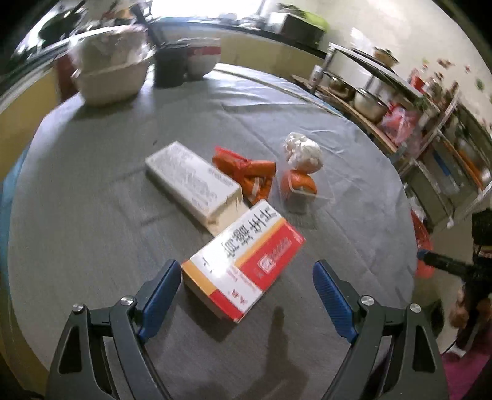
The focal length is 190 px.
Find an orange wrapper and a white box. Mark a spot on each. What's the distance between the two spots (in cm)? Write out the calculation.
Orange wrapper: at (249, 174), depth ~ 19.5 cm
White box: at (192, 178), depth ~ 17.4 cm
Gap in the image plane ~ 5.5 cm
Depth gap = 19.5 - 17.4 = 2.1 cm
Total distance = sqrt(gap in the image plane**2 + depth gap**2) = sqrt(5.5**2 + 2.1**2) = 5.9 cm
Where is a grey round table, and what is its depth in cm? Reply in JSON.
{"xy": [92, 234], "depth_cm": 13.3}
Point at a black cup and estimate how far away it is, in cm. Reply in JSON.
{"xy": [171, 63], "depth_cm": 28.6}
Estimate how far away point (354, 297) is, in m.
0.075
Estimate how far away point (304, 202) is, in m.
0.210
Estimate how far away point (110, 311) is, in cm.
6.2
